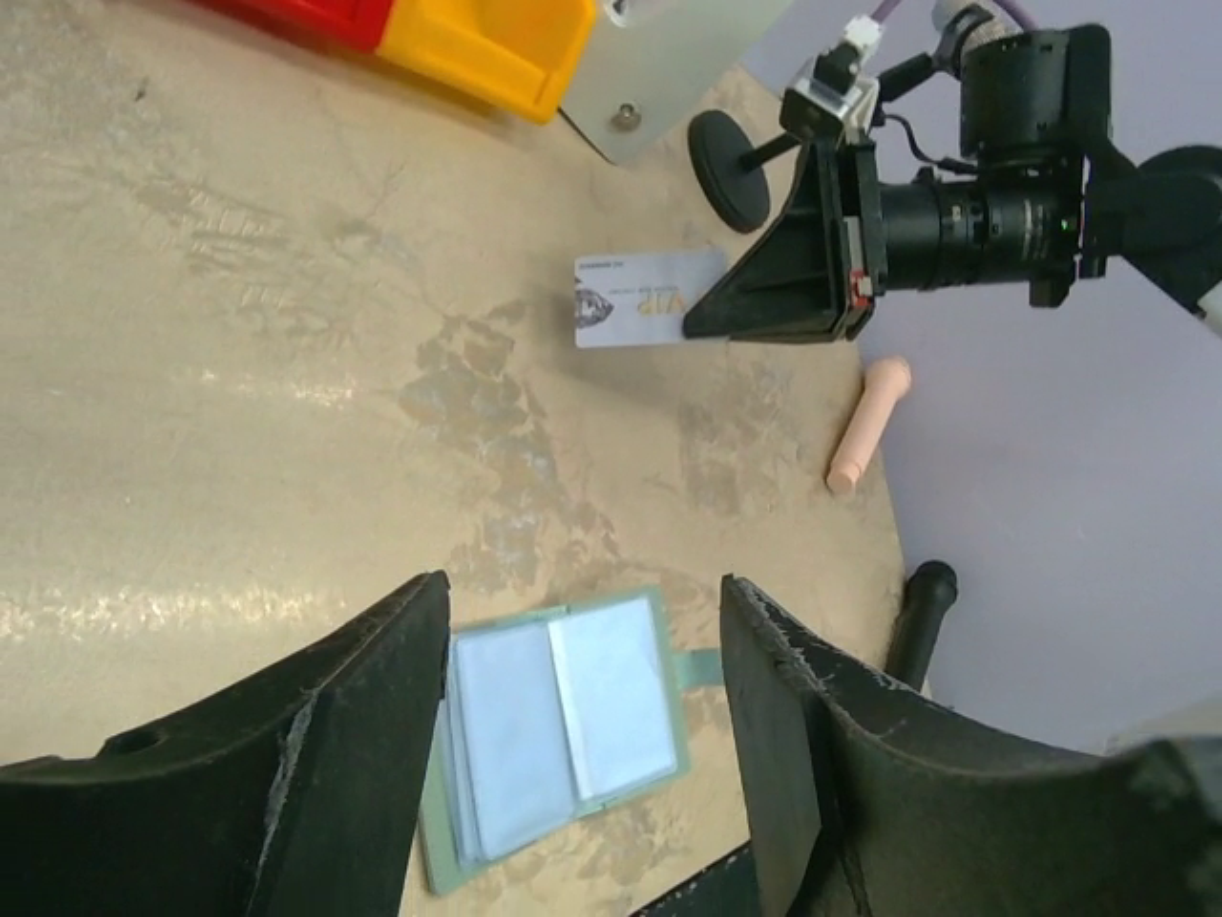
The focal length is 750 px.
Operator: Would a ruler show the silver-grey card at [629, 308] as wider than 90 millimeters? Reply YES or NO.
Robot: NO
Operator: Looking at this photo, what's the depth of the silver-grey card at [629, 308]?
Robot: About 0.413 meters
